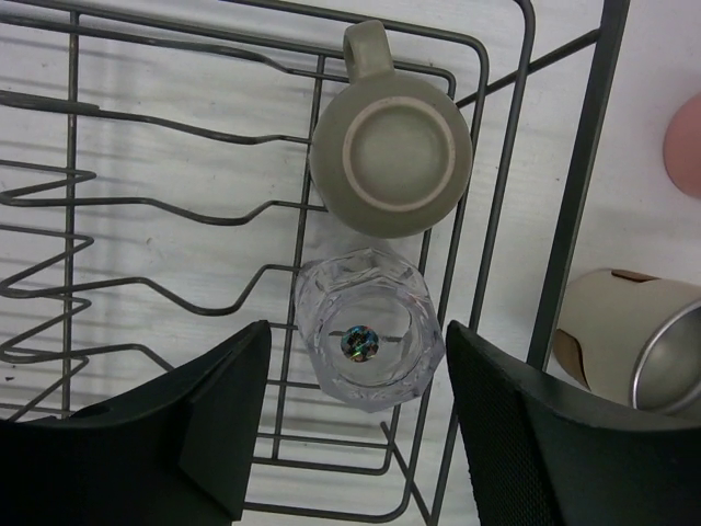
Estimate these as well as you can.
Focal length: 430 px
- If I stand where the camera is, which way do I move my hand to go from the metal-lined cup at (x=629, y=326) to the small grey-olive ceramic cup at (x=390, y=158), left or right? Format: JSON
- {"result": "left"}
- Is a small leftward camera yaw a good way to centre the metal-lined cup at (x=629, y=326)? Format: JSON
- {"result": "no"}
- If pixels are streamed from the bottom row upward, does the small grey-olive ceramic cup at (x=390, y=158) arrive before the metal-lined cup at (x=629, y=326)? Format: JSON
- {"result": "no"}
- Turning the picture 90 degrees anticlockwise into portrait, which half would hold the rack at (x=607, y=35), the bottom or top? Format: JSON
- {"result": "top"}
